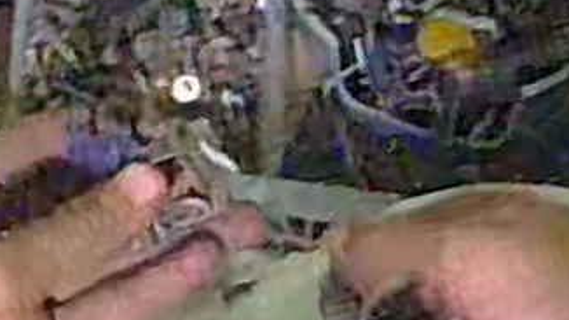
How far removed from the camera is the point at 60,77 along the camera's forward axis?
0.829 metres

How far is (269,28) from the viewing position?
85.0 cm

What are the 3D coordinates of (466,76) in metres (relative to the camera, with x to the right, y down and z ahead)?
(0.110, -0.051, 0.807)

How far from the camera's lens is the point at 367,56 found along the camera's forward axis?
0.817 m

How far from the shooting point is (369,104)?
32.29 inches

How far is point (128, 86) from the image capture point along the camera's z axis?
2.729 feet

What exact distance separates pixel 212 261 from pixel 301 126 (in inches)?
4.74

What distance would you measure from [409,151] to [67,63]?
0.737 ft

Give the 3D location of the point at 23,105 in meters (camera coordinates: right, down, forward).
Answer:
(-0.167, -0.034, 0.822)

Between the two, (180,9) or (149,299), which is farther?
(180,9)

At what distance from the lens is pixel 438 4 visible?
31.74 inches

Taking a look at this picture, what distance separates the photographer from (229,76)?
84.6 cm

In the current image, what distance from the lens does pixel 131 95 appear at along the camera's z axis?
0.830 metres

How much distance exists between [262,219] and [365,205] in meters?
0.059

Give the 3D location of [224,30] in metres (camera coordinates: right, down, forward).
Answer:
(-0.040, -0.085, 0.859)

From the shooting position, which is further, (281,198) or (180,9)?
(180,9)

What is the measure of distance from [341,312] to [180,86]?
0.185 m

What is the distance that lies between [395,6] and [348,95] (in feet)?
0.204

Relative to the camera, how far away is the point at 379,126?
820 millimetres

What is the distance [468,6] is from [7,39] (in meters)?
0.295
